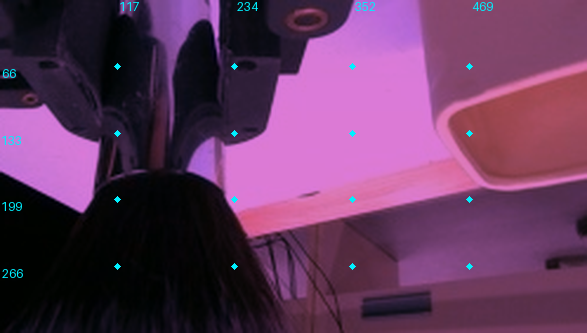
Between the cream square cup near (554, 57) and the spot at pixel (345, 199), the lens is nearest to the cream square cup near (554, 57).
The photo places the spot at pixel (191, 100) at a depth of 3.4 in.
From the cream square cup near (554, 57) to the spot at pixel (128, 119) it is 6.6 in.
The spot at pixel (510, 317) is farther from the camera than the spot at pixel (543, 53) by 47.1 in.
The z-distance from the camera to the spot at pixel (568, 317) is 52.3 in.
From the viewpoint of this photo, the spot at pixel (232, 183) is 20.0 in away.
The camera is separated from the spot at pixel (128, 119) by 3.2 in.
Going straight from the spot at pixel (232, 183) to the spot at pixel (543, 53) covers 13.8 in.
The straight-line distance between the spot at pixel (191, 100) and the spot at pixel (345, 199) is 18.9 in.
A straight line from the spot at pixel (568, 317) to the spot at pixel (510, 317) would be 5.0 in long.
